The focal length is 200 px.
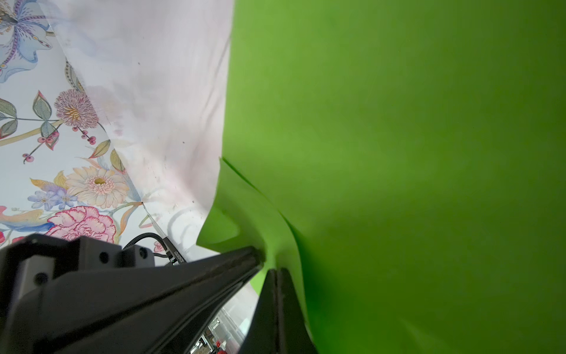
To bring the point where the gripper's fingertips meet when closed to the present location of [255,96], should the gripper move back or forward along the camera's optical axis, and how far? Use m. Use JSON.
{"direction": "back", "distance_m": 0.035}

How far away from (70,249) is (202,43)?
4.76 inches

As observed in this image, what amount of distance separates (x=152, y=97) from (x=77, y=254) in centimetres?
9.3

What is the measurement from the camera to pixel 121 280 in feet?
0.26

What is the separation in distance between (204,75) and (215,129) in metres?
0.02

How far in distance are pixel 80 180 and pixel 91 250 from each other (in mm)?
585

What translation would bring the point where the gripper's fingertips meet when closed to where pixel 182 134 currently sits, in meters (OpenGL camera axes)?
(-0.054, 0.069, -0.023)

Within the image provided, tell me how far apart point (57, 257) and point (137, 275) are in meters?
0.05

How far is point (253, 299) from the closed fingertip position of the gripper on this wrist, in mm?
81

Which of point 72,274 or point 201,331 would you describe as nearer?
point 72,274

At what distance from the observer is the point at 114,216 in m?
0.59

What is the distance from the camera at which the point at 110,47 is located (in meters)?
0.15

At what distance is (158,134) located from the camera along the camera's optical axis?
15.5 cm

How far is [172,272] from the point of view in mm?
84

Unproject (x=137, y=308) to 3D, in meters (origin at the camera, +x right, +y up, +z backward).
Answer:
(-0.053, -0.051, -0.076)

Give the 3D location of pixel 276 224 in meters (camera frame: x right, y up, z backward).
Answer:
(0.000, -0.022, -0.082)

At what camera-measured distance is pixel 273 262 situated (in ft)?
0.32

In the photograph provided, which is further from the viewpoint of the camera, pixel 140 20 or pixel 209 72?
pixel 140 20

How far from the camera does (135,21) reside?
96 mm

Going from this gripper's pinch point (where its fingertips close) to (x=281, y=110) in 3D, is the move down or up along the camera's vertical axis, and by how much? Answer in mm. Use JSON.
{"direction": "up", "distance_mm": 65}

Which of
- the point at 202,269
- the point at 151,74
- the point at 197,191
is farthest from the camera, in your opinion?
the point at 197,191

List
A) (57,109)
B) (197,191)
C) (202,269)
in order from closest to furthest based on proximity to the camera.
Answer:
(202,269)
(197,191)
(57,109)

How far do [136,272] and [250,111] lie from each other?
0.256 feet

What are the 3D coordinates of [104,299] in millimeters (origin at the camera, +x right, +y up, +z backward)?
(-64, -47, -74)

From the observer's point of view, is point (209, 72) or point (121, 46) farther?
point (121, 46)

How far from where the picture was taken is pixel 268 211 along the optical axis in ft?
0.27

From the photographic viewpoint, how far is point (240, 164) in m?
0.08
